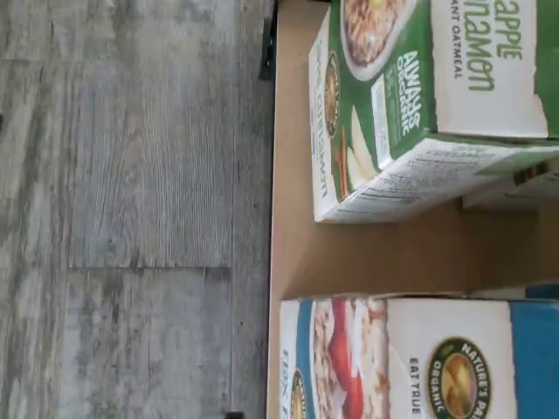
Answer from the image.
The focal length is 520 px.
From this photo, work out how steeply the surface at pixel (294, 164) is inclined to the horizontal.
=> ~4°
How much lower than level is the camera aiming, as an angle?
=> ~77°
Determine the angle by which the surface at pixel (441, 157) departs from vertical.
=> ~0°
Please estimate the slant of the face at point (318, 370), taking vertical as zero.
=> ~7°
